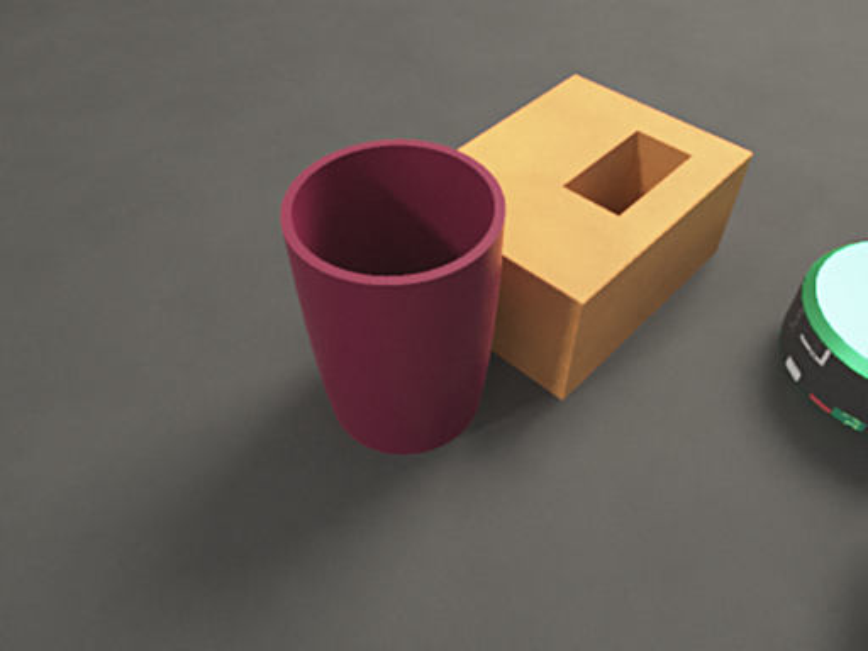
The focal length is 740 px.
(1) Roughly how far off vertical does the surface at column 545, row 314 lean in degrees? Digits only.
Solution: 0
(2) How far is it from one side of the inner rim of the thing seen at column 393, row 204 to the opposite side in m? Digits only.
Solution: 0.063
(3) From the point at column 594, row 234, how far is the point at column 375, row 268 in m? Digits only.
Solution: 0.085
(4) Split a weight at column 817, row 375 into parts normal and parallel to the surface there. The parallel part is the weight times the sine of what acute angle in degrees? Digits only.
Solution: 90
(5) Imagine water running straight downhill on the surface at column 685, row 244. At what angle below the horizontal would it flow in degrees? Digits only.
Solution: 90
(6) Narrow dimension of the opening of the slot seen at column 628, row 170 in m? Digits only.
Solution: 0.028
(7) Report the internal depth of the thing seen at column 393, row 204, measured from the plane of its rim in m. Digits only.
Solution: 0.089
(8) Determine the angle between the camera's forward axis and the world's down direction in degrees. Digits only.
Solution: 41
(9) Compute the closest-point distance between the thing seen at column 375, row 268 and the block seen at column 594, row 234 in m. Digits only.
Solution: 0.006
